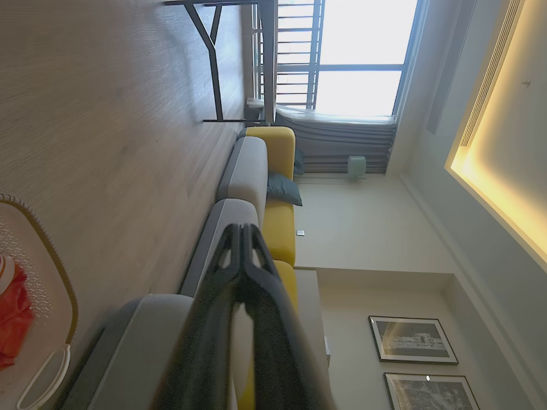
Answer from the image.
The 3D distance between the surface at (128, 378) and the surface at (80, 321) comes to 21 cm.
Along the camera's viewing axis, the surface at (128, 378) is 60 cm out.
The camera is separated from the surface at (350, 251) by 285 cm.
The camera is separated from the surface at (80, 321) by 67 cm.
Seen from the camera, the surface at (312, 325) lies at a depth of 212 cm.
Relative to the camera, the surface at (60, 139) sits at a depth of 60 cm.
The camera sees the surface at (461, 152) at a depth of 286 cm.
